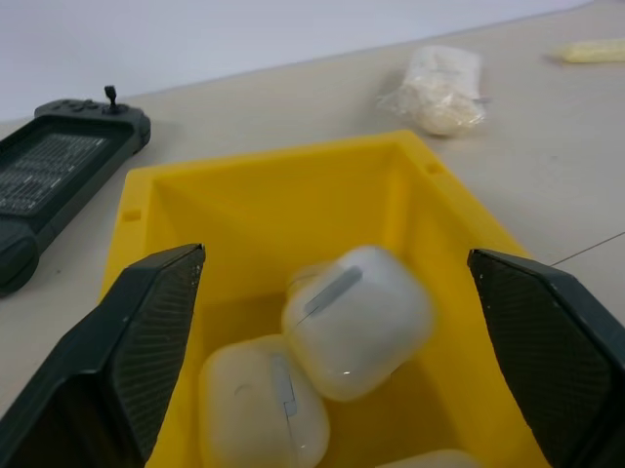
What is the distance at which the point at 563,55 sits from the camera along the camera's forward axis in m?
0.50

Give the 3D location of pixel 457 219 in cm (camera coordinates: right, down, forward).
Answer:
(5.4, -0.6, 14.4)

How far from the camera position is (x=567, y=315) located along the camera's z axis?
6.3cm

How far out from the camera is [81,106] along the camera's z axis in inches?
14.58

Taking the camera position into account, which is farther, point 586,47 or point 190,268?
point 586,47

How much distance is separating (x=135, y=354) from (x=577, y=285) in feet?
0.26

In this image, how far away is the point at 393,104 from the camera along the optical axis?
38.3 cm

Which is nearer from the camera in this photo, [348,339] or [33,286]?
[348,339]

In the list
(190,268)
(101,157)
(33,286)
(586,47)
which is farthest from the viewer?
(586,47)

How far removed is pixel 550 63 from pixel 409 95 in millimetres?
261

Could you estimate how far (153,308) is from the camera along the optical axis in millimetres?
68

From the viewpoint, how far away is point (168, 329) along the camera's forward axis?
7.4cm

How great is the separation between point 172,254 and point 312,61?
51.9 centimetres

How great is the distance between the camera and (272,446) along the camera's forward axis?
13.6 cm

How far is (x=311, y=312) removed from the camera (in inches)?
6.28

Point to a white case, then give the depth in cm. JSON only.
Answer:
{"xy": [356, 320], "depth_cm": 15.1}

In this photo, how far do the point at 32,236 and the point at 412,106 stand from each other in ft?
1.03

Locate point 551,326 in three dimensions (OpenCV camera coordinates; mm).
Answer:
(42, 16, 67)
